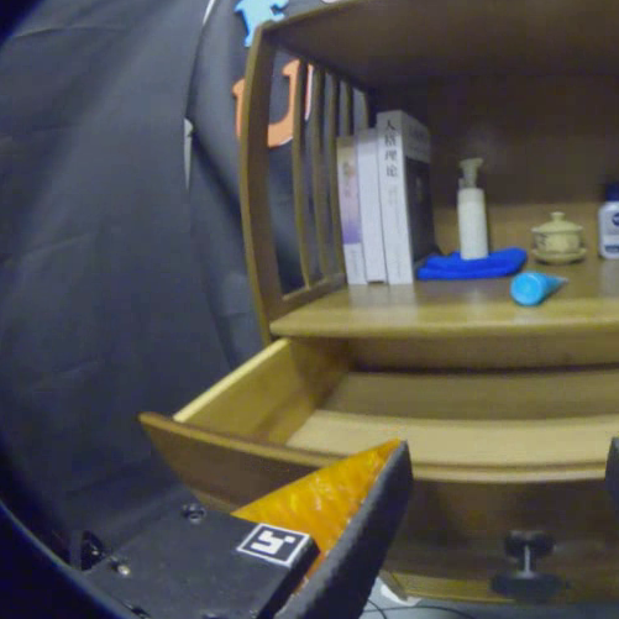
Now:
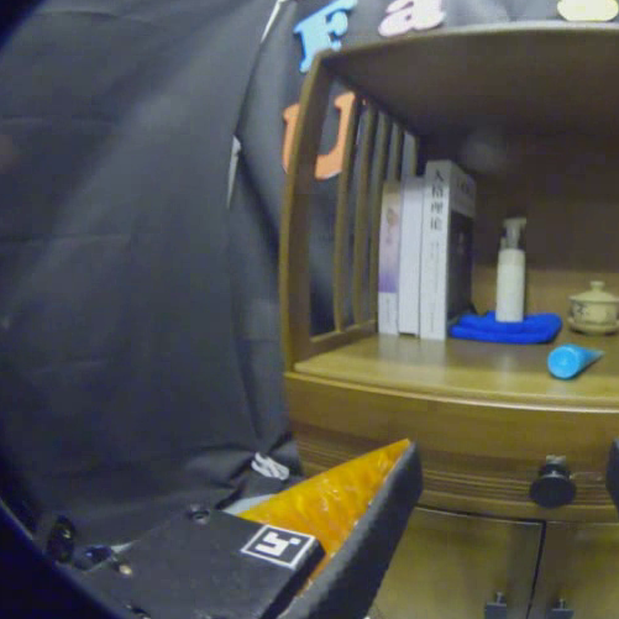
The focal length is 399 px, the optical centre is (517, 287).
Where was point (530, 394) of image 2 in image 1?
[500, 323]
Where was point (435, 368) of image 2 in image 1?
[407, 309]
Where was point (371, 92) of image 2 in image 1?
[316, 55]
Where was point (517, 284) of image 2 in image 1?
[478, 222]
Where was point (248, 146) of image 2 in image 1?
[200, 126]
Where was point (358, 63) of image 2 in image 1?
[301, 30]
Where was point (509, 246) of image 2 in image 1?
[467, 186]
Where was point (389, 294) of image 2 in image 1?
[354, 245]
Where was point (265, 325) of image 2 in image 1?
[238, 298]
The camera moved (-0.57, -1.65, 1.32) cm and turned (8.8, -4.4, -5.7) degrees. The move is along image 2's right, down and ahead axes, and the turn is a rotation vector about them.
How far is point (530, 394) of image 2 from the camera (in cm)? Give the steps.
Match in image 1: (500, 323)
Lens distortion: too large to triangulate
Depth by eye ≈ 32.4 cm
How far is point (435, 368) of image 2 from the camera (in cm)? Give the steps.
Match in image 1: (407, 309)
Lens distortion: too large to triangulate
Depth by eye ≈ 39.0 cm
